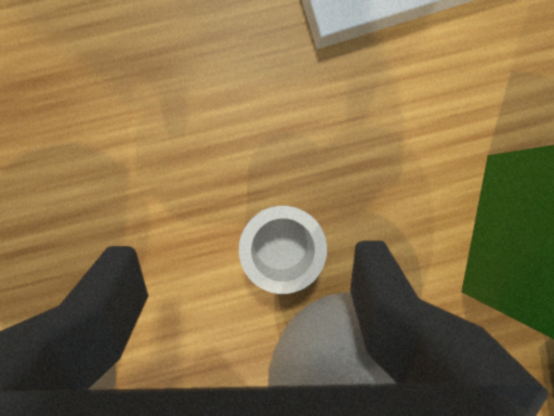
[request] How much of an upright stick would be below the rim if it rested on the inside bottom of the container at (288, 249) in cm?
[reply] 1.9
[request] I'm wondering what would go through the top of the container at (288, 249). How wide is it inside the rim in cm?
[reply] 2.5
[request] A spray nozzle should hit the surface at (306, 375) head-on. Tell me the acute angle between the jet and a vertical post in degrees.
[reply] 50
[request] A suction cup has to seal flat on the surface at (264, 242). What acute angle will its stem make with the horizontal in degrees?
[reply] 90
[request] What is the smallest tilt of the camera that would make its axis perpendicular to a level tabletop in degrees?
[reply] 4
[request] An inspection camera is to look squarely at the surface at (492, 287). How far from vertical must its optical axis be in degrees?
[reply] 90
